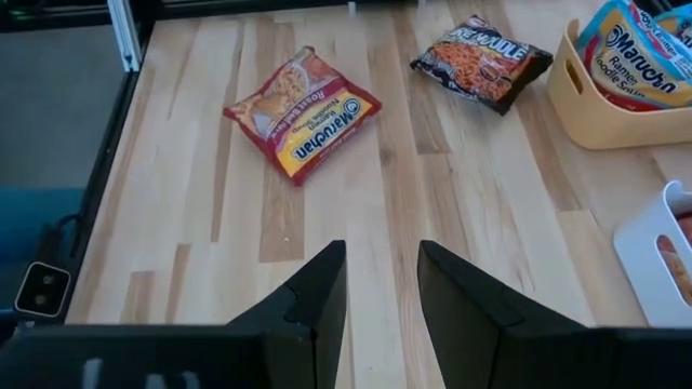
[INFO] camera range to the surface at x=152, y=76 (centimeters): 49.1
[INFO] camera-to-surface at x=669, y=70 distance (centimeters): 31.9
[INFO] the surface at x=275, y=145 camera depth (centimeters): 38.3
